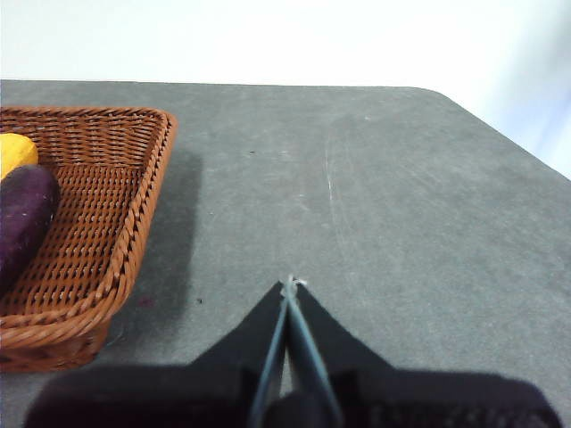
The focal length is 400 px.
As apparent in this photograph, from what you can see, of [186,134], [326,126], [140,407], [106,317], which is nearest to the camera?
[140,407]

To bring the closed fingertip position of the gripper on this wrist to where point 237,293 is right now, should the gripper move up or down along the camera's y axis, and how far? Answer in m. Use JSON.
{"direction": "down", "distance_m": 0.034}

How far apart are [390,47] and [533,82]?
314 millimetres

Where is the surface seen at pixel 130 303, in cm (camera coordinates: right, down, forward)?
(-11.2, 6.3, 28.1)

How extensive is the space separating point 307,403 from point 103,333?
0.21 m

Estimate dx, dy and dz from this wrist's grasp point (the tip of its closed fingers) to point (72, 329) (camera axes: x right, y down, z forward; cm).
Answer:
(-10.1, 2.8, 5.2)

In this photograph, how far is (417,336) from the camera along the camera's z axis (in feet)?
0.90

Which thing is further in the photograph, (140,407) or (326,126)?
(326,126)

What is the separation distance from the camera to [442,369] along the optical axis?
0.25 metres

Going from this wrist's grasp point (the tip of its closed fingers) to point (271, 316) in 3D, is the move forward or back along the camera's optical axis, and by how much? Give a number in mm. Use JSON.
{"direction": "back", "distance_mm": 33}

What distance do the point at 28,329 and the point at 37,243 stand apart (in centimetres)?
11.2

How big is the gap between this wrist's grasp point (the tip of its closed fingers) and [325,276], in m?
0.19

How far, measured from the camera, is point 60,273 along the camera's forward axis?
0.29 metres

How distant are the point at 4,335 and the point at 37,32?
619 millimetres

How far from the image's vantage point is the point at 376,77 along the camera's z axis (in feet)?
2.43

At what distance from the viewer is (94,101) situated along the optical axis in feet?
1.98

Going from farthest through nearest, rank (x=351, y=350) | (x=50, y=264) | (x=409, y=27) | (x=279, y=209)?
1. (x=409, y=27)
2. (x=279, y=209)
3. (x=50, y=264)
4. (x=351, y=350)

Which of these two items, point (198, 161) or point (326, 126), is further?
point (326, 126)

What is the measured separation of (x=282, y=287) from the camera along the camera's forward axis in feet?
0.40

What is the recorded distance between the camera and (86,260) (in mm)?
299

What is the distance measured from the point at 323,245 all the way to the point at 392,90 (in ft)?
1.73

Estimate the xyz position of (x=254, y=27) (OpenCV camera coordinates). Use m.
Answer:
(-0.062, -0.305, 0.662)

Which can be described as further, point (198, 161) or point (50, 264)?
point (198, 161)

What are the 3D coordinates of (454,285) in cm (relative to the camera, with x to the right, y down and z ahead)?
(12.8, 5.8, 31.9)

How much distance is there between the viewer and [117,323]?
0.874 ft

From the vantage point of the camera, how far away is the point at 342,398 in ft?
0.21

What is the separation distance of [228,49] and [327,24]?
171 millimetres
